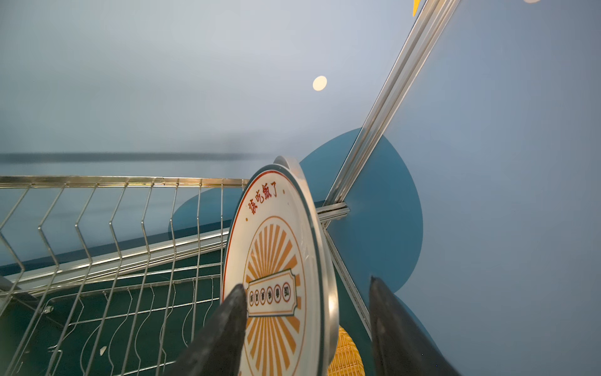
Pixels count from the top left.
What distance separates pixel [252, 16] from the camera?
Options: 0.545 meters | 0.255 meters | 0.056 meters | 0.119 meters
0.255 meters
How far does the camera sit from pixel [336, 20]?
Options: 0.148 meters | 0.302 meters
0.302 meters
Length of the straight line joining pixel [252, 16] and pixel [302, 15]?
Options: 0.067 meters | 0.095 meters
0.067 meters
